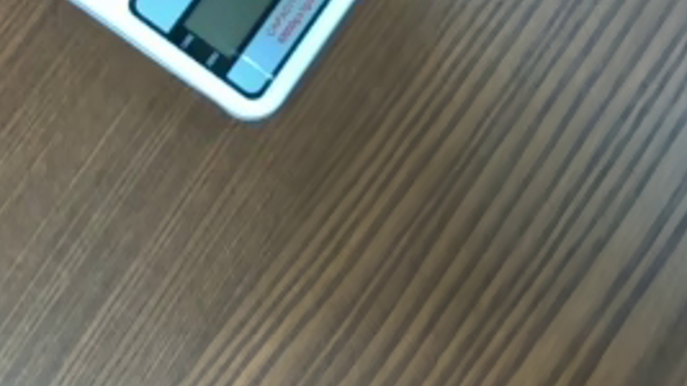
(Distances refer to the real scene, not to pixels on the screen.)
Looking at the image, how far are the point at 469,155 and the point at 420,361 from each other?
0.253 feet

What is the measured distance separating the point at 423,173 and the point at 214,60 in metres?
0.086

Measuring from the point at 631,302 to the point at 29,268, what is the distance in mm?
218

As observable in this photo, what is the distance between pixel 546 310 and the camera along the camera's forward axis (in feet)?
1.015

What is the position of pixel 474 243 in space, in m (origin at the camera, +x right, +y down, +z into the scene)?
(0.047, 0.018, 0.308)

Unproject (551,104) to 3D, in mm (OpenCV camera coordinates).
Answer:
(77, -33, 319)

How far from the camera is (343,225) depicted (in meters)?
0.302

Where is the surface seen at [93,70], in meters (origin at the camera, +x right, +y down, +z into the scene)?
(-0.090, -0.044, 0.295)

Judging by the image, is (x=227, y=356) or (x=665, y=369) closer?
(x=227, y=356)

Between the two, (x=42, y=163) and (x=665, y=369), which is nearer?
(x=42, y=163)

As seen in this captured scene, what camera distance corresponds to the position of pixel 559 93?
320mm

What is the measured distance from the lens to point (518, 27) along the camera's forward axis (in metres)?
0.321

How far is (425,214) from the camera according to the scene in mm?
307

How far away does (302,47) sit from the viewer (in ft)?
0.957

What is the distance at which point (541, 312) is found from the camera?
0.309m

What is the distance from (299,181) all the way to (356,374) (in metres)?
0.072

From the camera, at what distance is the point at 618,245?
31.6 centimetres

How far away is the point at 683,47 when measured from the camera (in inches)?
13.00

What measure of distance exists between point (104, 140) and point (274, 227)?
68 millimetres

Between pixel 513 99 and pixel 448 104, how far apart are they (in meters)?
0.024
